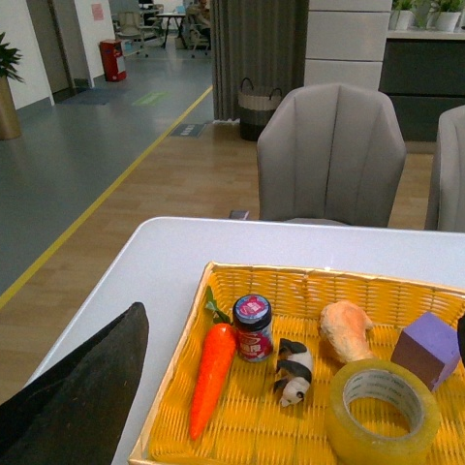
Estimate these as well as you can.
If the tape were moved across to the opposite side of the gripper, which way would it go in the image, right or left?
left
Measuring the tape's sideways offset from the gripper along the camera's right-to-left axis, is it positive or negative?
negative
